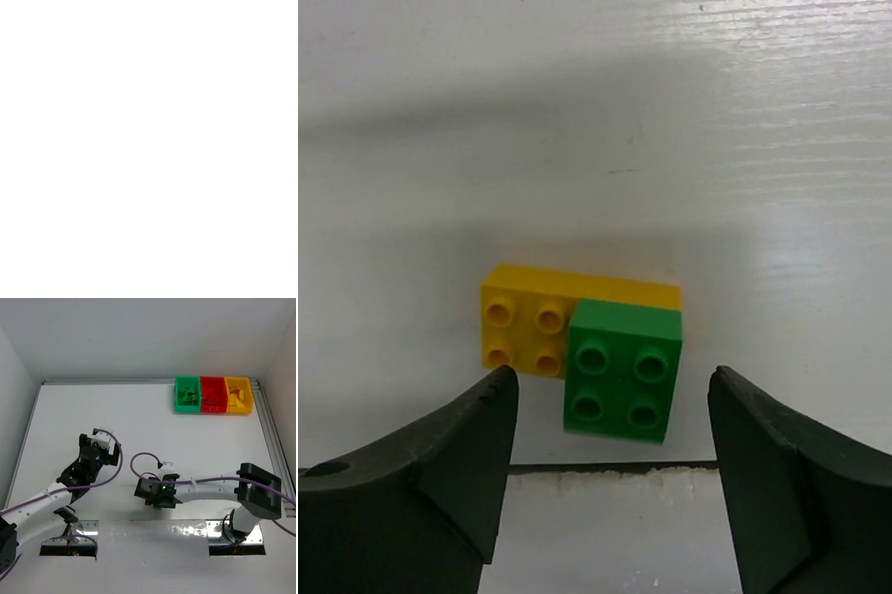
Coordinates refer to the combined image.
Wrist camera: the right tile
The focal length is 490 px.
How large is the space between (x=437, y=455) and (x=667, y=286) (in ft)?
0.299

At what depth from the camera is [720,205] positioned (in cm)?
14.4

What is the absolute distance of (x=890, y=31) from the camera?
122 millimetres

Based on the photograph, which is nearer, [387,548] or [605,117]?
[387,548]

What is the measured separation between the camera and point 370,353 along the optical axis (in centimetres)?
17.8

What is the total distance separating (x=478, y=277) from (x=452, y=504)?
85 mm

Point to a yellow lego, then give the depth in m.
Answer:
(521, 327), 0.149 m

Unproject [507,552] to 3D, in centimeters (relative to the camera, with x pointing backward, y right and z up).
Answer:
(-20.2, -3.6, -10.5)

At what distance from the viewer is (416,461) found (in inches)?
3.14

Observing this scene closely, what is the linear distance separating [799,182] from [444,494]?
0.394 feet

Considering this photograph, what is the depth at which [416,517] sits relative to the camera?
7.5 centimetres

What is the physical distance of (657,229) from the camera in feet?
0.487

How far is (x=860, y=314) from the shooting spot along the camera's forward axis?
0.150 m

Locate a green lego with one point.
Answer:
(625, 369)

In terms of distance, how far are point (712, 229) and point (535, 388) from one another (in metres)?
0.082

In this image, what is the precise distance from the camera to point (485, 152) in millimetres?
147

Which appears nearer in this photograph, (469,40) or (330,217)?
(469,40)

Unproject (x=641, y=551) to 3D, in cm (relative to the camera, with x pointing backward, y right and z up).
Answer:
(-19.4, 1.8, -10.1)

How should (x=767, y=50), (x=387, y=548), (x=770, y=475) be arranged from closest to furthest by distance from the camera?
(x=387, y=548) → (x=770, y=475) → (x=767, y=50)
